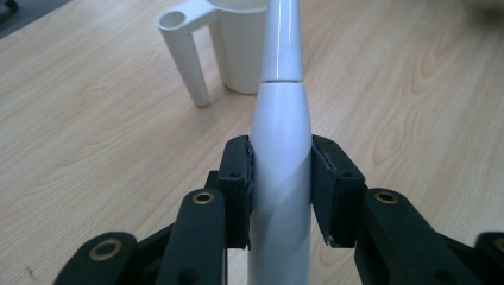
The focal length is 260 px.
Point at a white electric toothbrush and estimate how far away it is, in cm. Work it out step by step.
Pixel: (278, 255)
Endpoints: (251, 142), (311, 143)
Size in pixels = sqrt((311 - 251)^2 + (143 - 142)^2) = 60 px
Real size ≈ 2.2 cm
Depth = focal length * real size / size in pixels = 260 * 2.2 / 60 = 9.5 cm
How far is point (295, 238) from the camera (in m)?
0.094
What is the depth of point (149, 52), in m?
0.314
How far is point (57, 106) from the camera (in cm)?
27.7
